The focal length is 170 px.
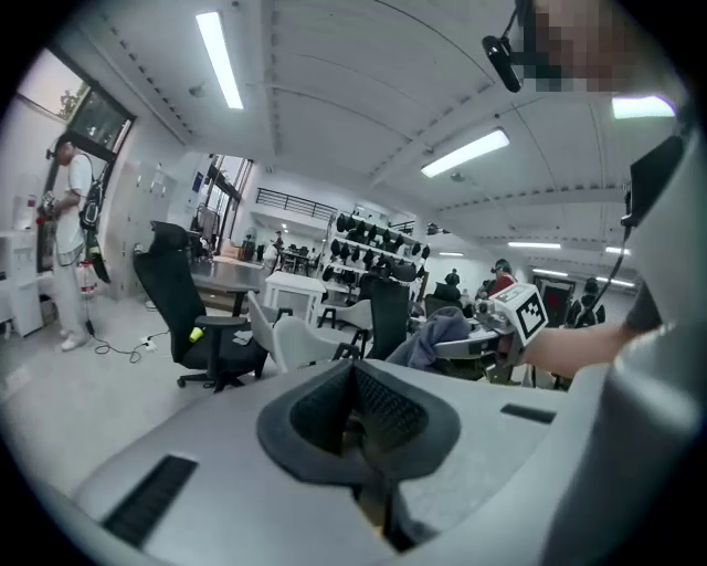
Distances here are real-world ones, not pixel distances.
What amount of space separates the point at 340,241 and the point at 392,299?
1.688 metres

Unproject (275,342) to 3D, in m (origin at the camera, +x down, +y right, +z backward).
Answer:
(0.241, -0.290, -0.592)

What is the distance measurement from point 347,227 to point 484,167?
92.27 inches

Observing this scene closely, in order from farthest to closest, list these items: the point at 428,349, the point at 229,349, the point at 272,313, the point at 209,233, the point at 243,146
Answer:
the point at 209,233
the point at 243,146
the point at 272,313
the point at 229,349
the point at 428,349

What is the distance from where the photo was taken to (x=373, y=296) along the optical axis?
3.426ft

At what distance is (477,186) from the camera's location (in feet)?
7.488

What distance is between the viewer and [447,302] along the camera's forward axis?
1.662 meters

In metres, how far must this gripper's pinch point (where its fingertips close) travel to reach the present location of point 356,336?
1.138

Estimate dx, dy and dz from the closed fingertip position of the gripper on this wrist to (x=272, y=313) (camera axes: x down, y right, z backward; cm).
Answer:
(19.7, -58.9, -104.9)

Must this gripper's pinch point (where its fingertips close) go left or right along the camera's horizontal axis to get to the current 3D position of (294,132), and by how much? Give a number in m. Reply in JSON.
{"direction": "left", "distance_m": 0.892}

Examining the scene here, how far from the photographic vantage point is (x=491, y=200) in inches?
98.23

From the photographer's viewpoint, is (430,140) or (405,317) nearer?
(405,317)

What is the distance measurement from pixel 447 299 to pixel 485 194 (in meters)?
2.366

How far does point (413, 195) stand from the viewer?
3470 millimetres

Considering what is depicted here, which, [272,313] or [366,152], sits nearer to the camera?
[272,313]

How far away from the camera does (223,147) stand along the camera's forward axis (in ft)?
7.081

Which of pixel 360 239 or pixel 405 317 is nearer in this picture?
pixel 405 317

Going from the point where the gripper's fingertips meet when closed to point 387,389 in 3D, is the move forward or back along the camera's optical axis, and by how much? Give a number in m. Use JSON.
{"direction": "back", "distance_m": 0.036}

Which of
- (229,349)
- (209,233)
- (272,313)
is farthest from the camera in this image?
(209,233)

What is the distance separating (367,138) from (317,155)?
1098mm

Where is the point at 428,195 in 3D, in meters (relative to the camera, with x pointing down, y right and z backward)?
(-1.867, 1.698, -3.284)

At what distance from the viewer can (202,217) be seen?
11.349ft

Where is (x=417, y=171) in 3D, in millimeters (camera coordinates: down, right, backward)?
(-1910, 1168, -2561)

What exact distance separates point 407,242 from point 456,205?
62.88 inches

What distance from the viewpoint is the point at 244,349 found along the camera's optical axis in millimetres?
835

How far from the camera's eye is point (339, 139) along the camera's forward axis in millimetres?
2154

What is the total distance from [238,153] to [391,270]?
11.448 feet
